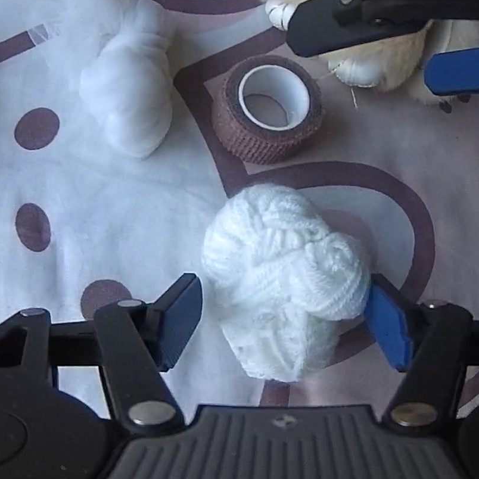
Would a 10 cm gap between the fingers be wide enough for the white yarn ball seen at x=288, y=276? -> Yes
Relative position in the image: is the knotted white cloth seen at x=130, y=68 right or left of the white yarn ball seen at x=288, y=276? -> Left
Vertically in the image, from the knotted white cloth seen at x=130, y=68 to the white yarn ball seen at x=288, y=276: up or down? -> Down
